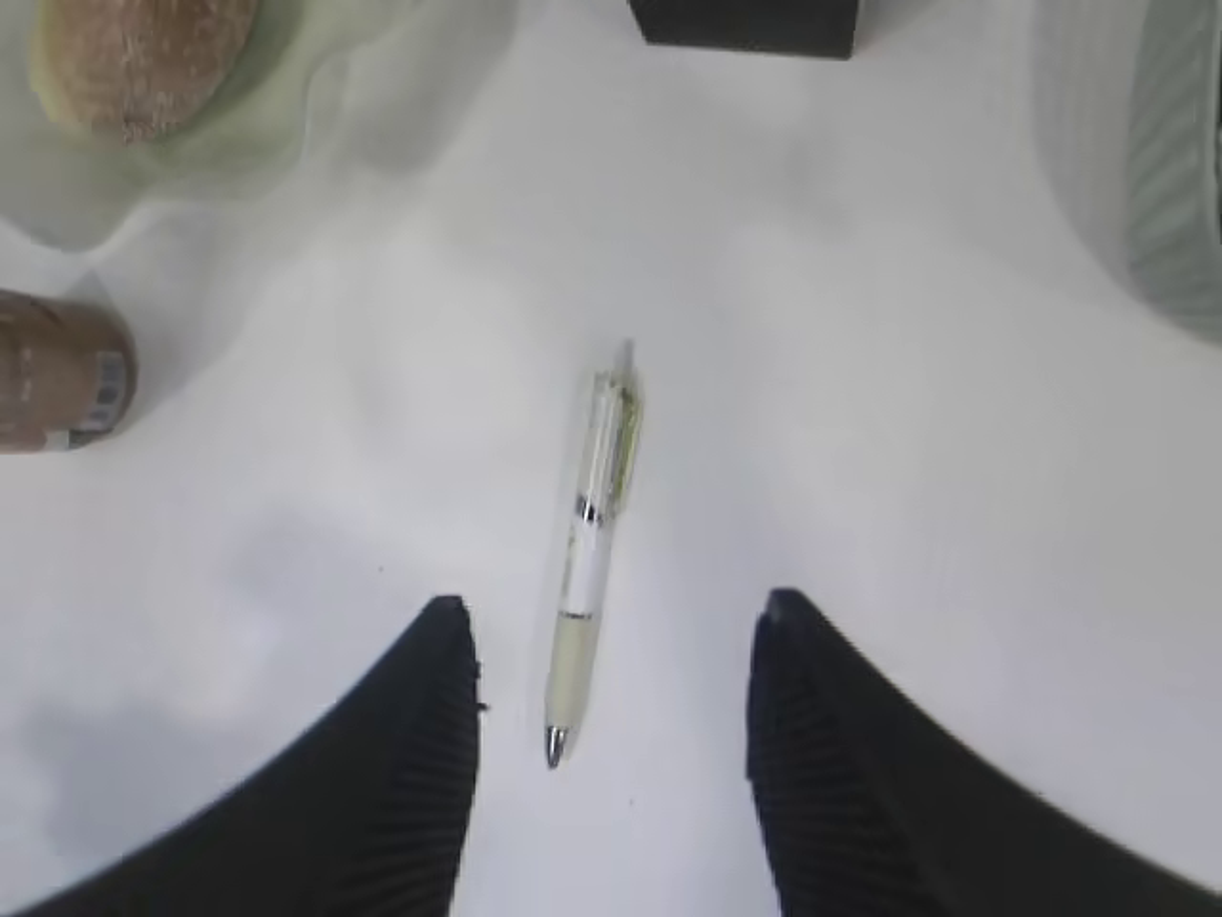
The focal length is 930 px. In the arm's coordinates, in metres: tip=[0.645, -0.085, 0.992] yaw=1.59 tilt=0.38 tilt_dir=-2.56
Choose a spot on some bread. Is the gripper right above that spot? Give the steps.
Bread: at (121, 67)
Where the gripper would land: (720, 435)
Gap right in the picture: about -0.195 m
Gap up in the picture: about 0.123 m
Picture right, in the arm's axes = (cos(yaw), sin(yaw)) = (cos(1.59), sin(1.59)) = (-0.019, 1.000)
Picture up, in the arm's axes = (-sin(yaw), cos(yaw)) = (-1.000, -0.019)
Move = gap right * picture right + gap up * picture up = -0.195 * (-0.019, 1.000) + 0.123 * (-1.000, -0.019) = (-0.119, -0.197) m
New position = tip + move = (0.645, -0.085) + (-0.119, -0.197) = (0.526, -0.282) m
Distance to move = sqrt((-0.119)^2 + (-0.197)^2) = 0.230 m
Lined up (within 0.02 m)? 0.230 >= 0.02, so no
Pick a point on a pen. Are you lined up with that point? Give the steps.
Pen: at (608, 453)
Where the gripper would land: (720, 435)
Gap right in the picture: about -0.037 m
Gap up in the picture: about -0.005 m
Picture right, in the arm's axes = (cos(yaw), sin(yaw)) = (cos(1.59), sin(1.59)) = (-0.019, 1.000)
Picture up, in the arm's axes = (-sin(yaw), cos(yaw)) = (-1.000, -0.019)
Move = gap right * picture right + gap up * picture up = -0.037 * (-0.019, 1.000) + (-0.005) * (-1.000, -0.019) = (0.006, -0.037) m
New position = tip + move = (0.645, -0.085) + (0.006, -0.037) = (0.651, -0.122) m
Distance to move = sqrt(0.006^2 + (-0.037)^2) = 0.037 m
Lined up (within 0.02 m)? 0.037 >= 0.02, so no
